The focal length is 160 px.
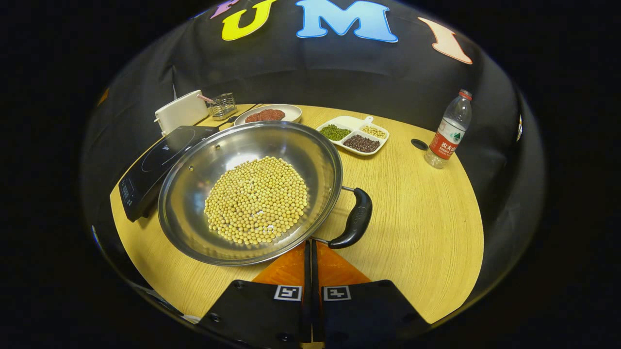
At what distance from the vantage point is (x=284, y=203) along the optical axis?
0.217 meters

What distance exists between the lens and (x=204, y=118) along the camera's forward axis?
0.548m

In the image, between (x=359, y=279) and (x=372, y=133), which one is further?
(x=372, y=133)

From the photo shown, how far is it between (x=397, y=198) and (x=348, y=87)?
0.468m

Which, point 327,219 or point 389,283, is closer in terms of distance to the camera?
point 389,283

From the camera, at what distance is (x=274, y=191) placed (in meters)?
0.230

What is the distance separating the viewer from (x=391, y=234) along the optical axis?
190mm

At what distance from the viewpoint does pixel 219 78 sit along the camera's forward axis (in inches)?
21.70

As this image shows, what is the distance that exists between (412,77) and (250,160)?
0.570m

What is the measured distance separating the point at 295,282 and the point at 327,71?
2.078 ft

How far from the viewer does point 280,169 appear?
0.841 feet

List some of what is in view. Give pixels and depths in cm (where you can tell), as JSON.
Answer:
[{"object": "water bottle", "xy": [449, 128]}, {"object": "induction cooktop", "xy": [160, 157]}, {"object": "desk", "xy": [427, 232], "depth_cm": 18.1}, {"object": "small wire basket", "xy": [223, 104]}, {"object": "white toaster", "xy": [182, 110]}]

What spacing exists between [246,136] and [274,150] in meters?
0.063

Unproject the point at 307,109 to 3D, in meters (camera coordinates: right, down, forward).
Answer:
(-0.016, -0.295, 0.534)

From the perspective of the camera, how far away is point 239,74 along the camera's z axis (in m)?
0.526

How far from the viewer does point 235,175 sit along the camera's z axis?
0.250 meters

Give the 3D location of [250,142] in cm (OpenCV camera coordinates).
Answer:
(-11.6, -7.6, 27.0)

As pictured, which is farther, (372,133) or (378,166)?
(372,133)
